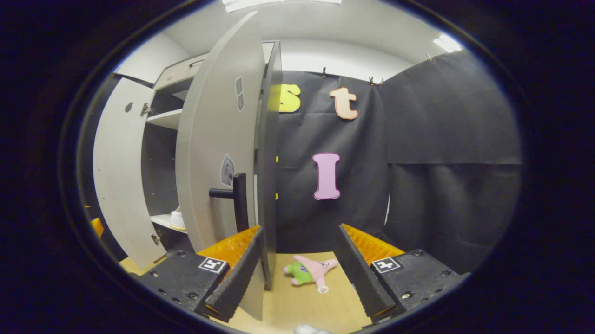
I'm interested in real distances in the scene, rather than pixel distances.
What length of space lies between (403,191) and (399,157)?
247 mm

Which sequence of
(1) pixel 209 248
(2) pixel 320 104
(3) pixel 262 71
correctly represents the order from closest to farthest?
(1) pixel 209 248 < (3) pixel 262 71 < (2) pixel 320 104

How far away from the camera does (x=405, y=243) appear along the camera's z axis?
0.698m

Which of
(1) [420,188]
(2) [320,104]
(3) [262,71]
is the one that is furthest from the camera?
(2) [320,104]

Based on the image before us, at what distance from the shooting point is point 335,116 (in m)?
0.892

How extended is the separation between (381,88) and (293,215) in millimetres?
1224

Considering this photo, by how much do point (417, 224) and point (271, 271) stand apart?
2.823ft

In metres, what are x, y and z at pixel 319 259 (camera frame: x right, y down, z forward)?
(0.123, 0.615, 0.753)

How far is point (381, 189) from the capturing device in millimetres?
897

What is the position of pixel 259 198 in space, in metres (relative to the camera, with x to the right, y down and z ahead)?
(-0.099, 0.079, 0.353)

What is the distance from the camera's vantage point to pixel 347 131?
2.927 feet

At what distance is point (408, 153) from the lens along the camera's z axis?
0.702m

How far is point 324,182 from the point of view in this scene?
0.909 m

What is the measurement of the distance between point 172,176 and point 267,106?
61.9 cm

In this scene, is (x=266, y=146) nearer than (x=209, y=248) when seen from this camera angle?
No

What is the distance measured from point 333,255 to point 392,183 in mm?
673

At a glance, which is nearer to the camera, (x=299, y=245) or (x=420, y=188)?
(x=420, y=188)

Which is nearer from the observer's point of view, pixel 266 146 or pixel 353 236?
pixel 353 236

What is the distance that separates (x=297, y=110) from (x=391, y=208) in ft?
3.287

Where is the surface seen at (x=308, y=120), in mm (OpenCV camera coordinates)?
(61, -366, 903)

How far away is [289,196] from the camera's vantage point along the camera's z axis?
0.920 meters

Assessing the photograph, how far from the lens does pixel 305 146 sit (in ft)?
2.976

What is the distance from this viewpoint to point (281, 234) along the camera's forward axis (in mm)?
930
